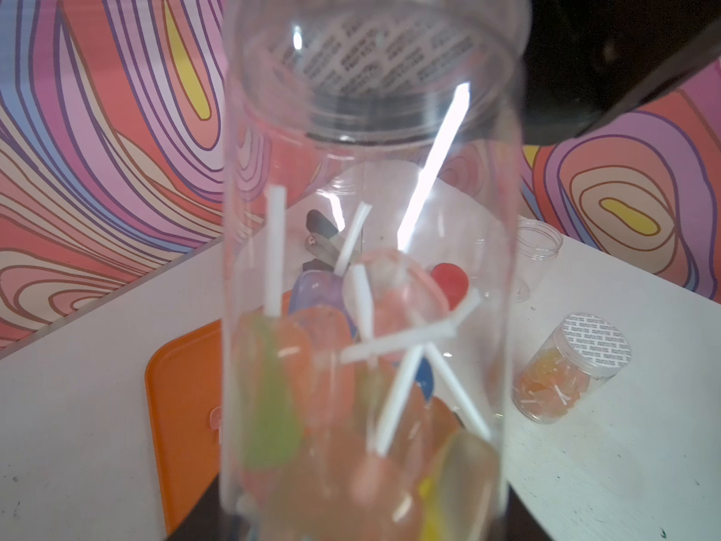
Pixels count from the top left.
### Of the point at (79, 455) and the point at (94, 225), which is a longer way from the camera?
the point at (94, 225)

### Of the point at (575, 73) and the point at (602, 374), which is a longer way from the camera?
the point at (602, 374)

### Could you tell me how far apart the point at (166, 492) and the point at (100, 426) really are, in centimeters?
roughly 11.3 cm

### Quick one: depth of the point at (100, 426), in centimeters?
roughly 31.3 cm

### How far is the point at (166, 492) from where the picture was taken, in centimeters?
roughly 27.5 cm

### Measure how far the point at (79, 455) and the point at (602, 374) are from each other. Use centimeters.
roughly 50.4 cm

